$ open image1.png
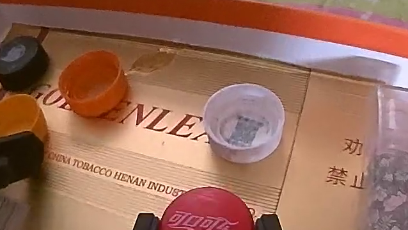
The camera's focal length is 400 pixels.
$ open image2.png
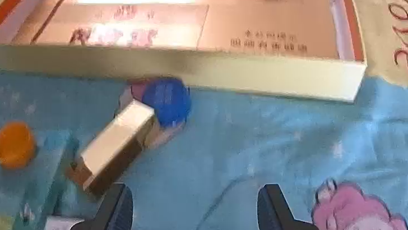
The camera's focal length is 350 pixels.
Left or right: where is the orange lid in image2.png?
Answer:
left
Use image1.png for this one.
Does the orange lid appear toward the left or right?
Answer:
left
